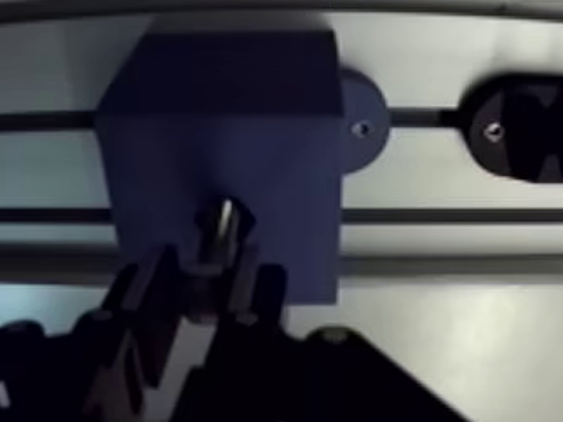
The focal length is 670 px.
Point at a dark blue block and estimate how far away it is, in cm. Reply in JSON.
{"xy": [220, 121], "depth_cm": 19.3}
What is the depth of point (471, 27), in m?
0.249
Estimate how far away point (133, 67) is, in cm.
22.1
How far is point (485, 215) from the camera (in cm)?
30.6
